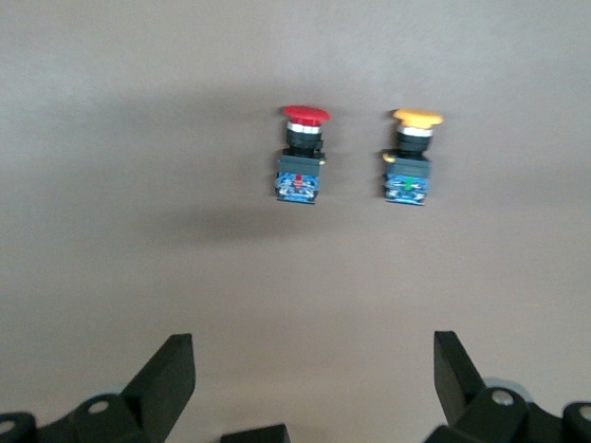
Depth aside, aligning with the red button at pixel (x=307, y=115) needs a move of 1.4 centimetres to the left and 10.0 centimetres up.
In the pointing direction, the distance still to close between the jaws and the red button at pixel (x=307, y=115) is 17.0 centimetres.
